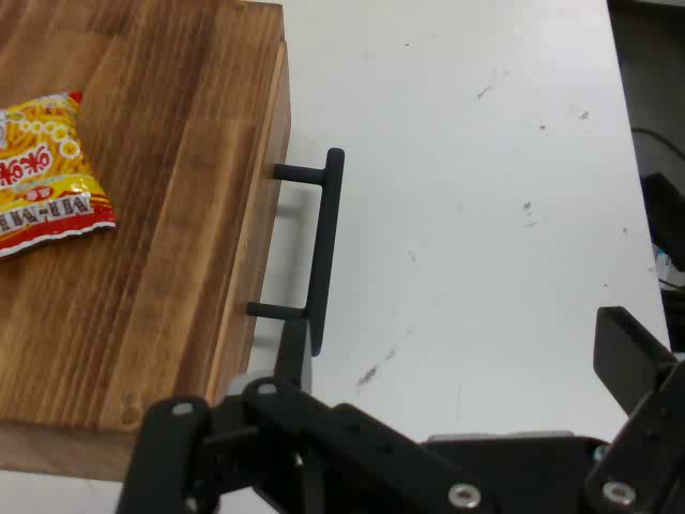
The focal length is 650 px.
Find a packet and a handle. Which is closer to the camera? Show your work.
Packet: at (44, 178), depth ≈ 38.3 cm
Handle: at (324, 248), depth ≈ 48.3 cm
Compare the depths: 38.3 < 48.3
Closer to the camera: packet
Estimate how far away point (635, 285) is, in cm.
53.8
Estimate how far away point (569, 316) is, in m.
0.521
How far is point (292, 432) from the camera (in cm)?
12.0
